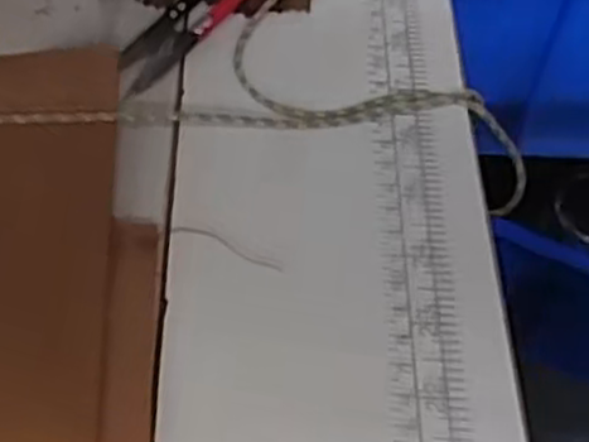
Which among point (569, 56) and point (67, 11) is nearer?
point (67, 11)

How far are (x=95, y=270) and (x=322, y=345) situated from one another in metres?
0.080

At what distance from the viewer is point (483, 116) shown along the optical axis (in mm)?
374

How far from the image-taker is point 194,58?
1.245ft

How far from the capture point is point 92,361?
30.4cm

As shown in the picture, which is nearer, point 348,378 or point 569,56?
point 348,378

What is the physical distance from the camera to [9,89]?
34.6 cm

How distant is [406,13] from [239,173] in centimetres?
11.0

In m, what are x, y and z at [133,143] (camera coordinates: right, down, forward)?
(-0.060, -0.029, 0.350)

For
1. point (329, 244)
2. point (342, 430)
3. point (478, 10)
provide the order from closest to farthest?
1. point (342, 430)
2. point (329, 244)
3. point (478, 10)

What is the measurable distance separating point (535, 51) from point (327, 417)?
15.22 inches

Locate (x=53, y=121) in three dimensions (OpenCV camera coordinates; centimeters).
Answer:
(-9.0, -3.7, 34.6)

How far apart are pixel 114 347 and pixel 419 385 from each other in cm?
9.7

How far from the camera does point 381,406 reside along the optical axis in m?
0.304

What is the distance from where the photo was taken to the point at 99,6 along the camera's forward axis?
36.1 cm

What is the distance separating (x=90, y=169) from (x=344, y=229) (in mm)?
93

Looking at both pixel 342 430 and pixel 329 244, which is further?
pixel 329 244

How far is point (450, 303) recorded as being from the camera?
1.068 feet

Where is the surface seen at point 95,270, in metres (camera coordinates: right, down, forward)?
(-0.068, 0.017, 0.321)

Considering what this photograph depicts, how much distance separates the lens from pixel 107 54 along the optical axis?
0.356 m

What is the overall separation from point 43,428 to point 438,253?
5.64 inches

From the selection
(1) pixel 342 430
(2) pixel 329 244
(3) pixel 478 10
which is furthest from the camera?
(3) pixel 478 10

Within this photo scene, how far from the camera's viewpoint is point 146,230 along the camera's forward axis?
13.10 inches
